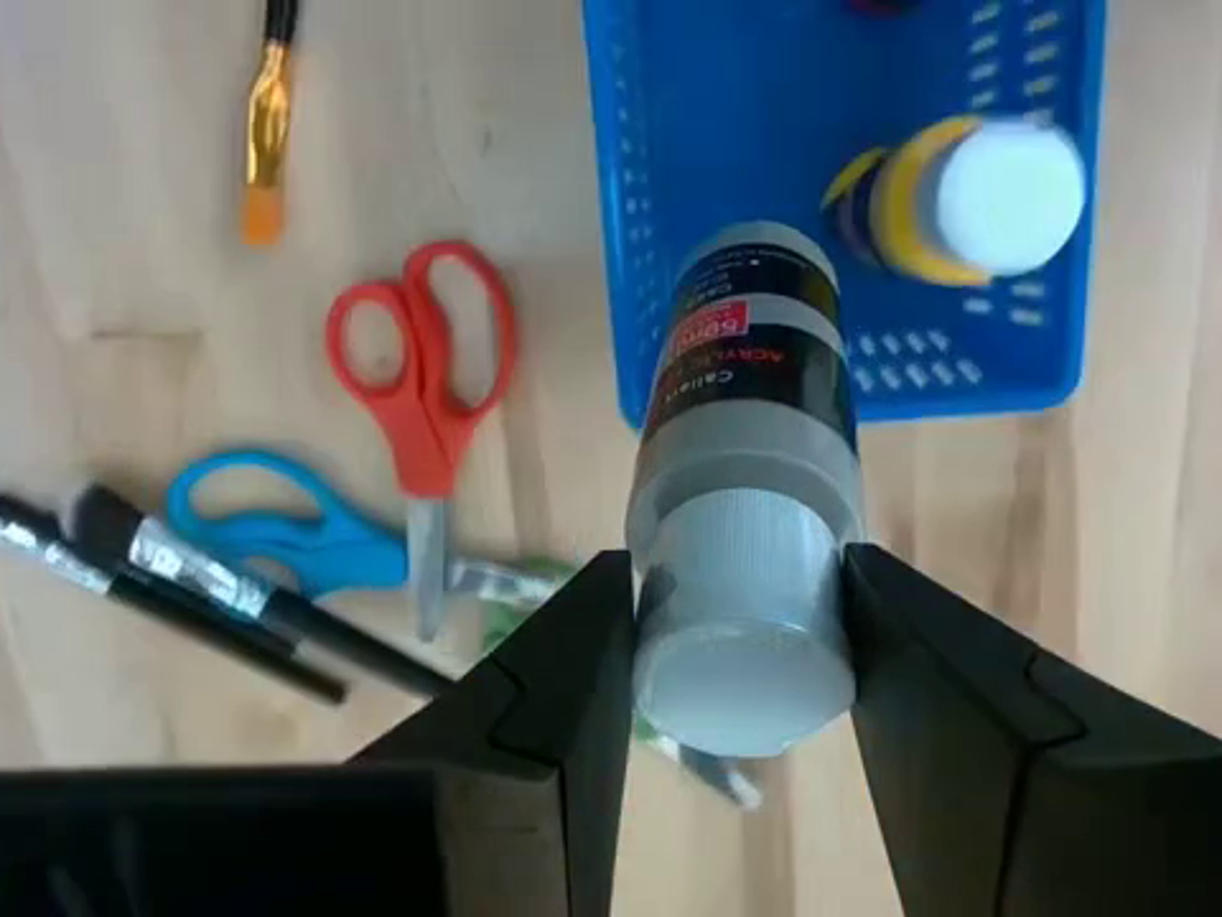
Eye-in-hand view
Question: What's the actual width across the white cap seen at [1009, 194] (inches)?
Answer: 1.1 inches

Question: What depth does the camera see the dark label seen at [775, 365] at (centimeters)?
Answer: 12.4 centimeters

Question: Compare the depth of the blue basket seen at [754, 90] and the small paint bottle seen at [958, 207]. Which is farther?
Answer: the blue basket

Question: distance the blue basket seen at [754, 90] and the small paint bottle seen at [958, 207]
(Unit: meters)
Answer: 0.108 meters

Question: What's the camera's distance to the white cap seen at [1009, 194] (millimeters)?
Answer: 150 millimeters

